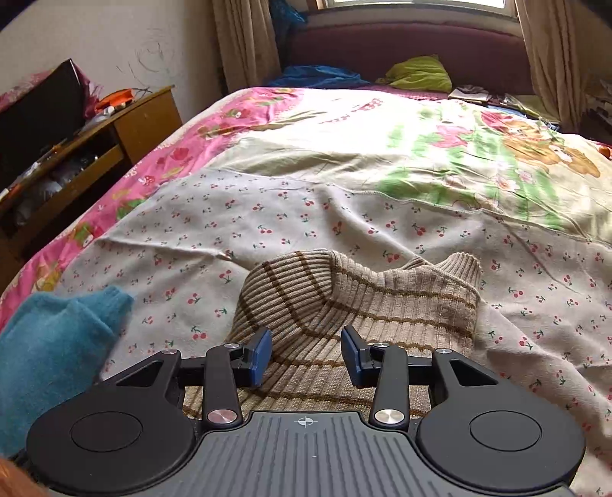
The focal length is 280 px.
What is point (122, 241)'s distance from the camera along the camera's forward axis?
1.300ft

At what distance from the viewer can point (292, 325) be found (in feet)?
0.708

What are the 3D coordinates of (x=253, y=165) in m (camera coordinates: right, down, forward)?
(-0.093, -0.173, 0.476)

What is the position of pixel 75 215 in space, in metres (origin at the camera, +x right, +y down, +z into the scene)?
(-0.942, -0.198, 0.869)

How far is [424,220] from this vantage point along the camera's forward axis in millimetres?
343

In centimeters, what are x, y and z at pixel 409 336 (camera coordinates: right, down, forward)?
(7.9, 5.5, 20.4)

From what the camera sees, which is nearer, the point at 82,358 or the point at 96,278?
the point at 82,358

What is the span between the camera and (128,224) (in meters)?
0.418

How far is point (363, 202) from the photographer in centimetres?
38.1

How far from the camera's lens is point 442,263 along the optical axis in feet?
0.824

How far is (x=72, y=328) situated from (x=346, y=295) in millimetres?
309

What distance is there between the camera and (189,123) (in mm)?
843

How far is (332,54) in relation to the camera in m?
1.565

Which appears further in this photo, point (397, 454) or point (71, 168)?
point (71, 168)

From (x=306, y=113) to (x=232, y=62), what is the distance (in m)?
1.554

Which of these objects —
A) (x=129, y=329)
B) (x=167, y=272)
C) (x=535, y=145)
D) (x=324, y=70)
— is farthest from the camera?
(x=324, y=70)

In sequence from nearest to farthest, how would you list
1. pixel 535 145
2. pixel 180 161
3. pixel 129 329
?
pixel 129 329 < pixel 535 145 < pixel 180 161

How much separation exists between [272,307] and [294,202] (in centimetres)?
21.5

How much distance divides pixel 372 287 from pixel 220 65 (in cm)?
239.1

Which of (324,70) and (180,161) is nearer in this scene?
(180,161)

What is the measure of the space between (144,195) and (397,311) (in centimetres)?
59.8

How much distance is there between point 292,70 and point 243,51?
0.443m

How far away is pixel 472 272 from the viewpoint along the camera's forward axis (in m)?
0.235
